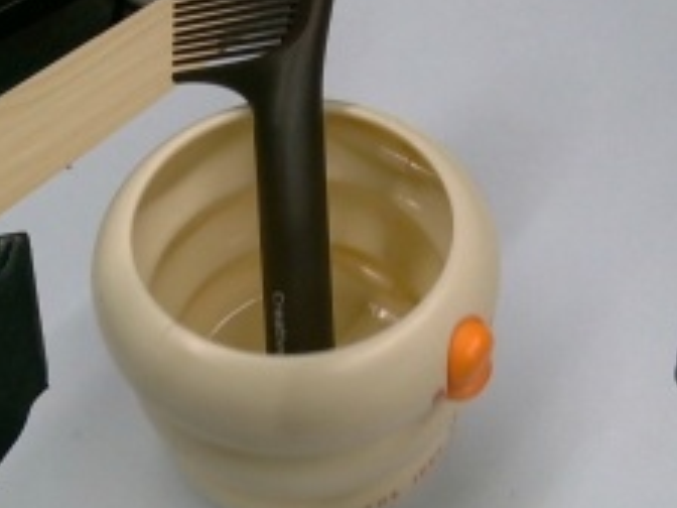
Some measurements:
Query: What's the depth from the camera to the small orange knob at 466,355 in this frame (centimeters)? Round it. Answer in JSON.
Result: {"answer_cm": 14}
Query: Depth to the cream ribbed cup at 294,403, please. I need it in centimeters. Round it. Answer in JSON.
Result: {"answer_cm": 14}
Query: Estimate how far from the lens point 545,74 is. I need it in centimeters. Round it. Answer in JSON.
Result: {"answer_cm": 34}
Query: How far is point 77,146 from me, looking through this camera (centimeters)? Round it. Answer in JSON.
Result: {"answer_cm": 34}
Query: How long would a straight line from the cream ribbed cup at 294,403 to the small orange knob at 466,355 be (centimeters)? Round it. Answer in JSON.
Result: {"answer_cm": 4}
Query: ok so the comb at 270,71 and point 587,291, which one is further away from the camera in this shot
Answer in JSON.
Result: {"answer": "point 587,291"}
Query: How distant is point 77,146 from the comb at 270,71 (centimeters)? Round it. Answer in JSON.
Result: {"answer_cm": 22}
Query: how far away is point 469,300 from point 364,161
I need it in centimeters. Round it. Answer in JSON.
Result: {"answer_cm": 6}
